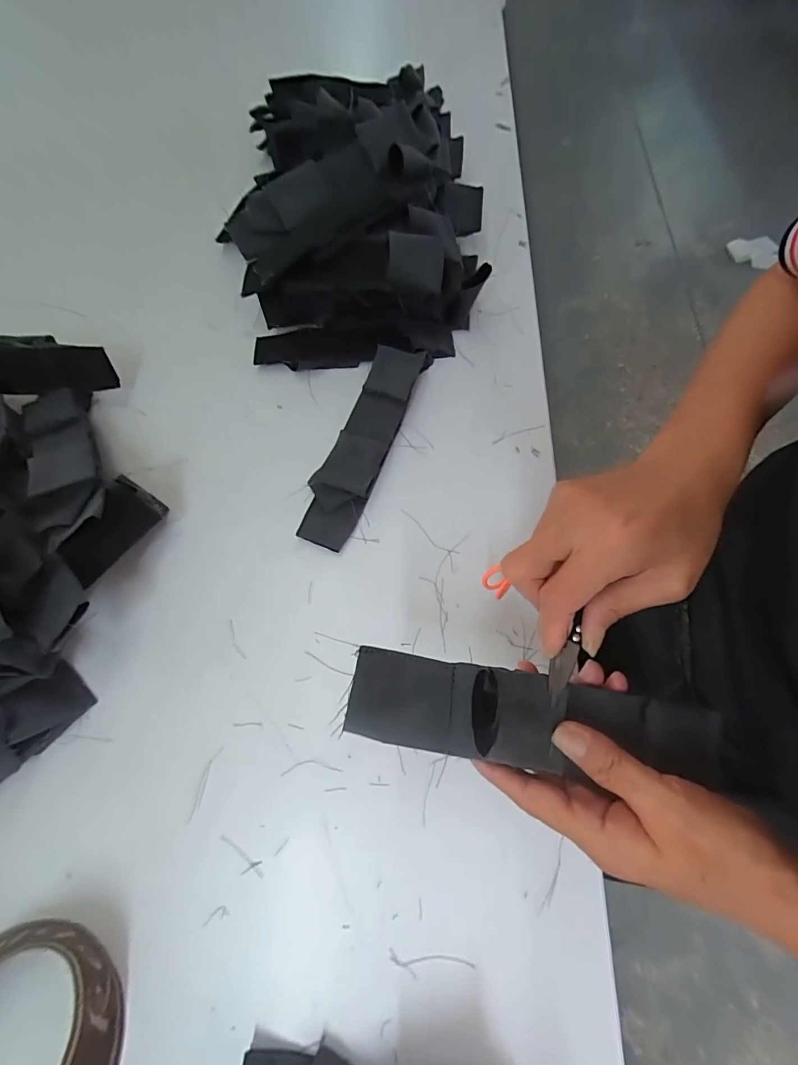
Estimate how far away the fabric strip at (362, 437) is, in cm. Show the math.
Edges: (399, 349), (313, 544)
Actual span ≈ 19.1 cm
Apparent span = √((399 − 313)² + (544 − 349)²) = 213 px
Focal length ≈ 440 px
Depth = focal length × actual span ÷ apparent span = 440 × 19.1 ÷ 213 = 39.5 cm
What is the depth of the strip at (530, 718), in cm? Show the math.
Edges: (349, 689), (720, 760)
Actual span ≈ 18.7 cm
Apparent span = √((720 − 349)² + (760 − 689)²) = 378 px
Depth = focal length × actual span ÷ apparent span = 440 × 18.7 ÷ 378 = 21.8 cm
